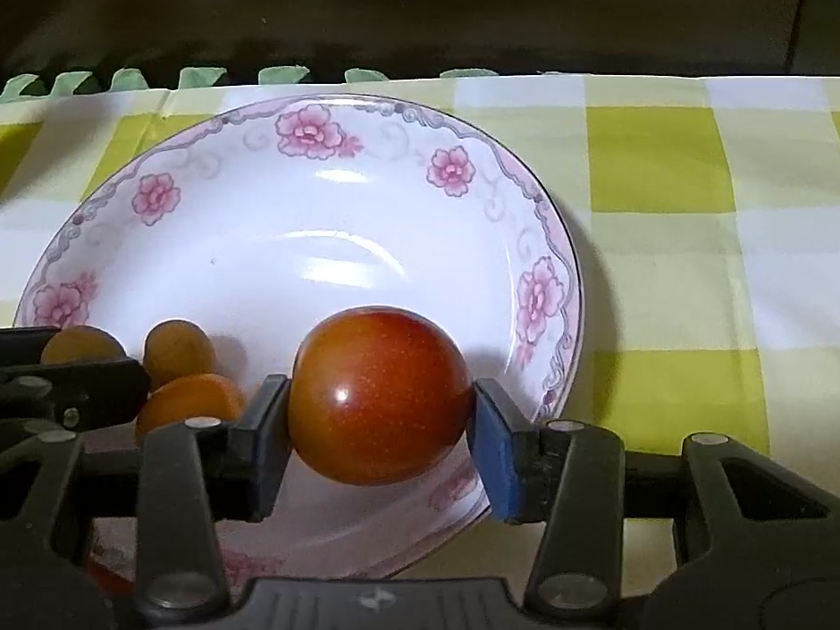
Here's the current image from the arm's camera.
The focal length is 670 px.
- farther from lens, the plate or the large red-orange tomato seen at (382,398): plate
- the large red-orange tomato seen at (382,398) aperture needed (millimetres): 36
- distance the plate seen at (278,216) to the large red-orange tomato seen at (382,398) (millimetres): 137
